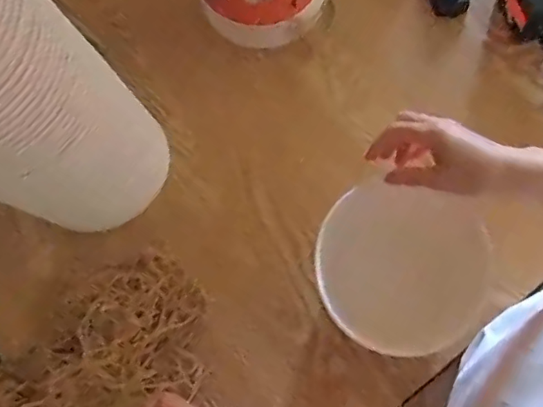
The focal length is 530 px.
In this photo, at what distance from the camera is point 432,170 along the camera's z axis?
46.2 centimetres

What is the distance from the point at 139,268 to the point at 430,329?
1.105ft

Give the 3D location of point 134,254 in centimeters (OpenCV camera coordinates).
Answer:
(-15.0, 5.6, 64.5)

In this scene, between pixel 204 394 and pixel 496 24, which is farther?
pixel 496 24

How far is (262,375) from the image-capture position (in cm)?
59.6

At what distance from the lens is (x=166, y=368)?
0.59 m

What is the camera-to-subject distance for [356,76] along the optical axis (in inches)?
27.12

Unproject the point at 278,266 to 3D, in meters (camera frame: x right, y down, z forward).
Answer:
(0.011, 0.072, 0.638)

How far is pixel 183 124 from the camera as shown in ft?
2.29

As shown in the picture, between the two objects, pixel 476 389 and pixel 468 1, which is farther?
pixel 468 1

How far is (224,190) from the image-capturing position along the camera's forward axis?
0.66 meters

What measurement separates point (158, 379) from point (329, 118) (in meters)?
0.35

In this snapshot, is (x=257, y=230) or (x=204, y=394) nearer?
(x=204, y=394)

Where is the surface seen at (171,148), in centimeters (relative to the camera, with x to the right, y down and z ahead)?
(-11.9, -7.0, 68.3)

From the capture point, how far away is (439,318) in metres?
0.61

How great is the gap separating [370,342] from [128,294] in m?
0.28

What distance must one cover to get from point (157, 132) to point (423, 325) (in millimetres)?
391

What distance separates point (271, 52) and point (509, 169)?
0.37m

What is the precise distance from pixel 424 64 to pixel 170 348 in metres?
0.47

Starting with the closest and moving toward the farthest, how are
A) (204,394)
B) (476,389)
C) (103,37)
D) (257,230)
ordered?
(476,389), (204,394), (257,230), (103,37)

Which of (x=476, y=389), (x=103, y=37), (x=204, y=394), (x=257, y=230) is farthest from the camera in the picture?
(x=103, y=37)

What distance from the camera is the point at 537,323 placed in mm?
441

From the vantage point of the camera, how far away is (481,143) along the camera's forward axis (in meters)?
0.45
